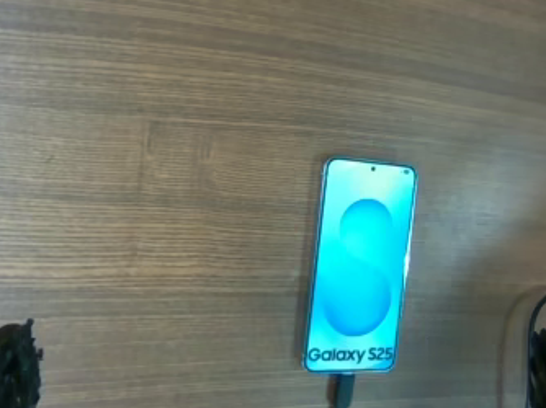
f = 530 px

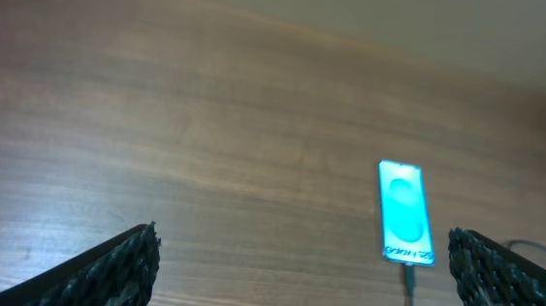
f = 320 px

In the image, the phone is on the right.
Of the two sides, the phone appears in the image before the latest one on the right.
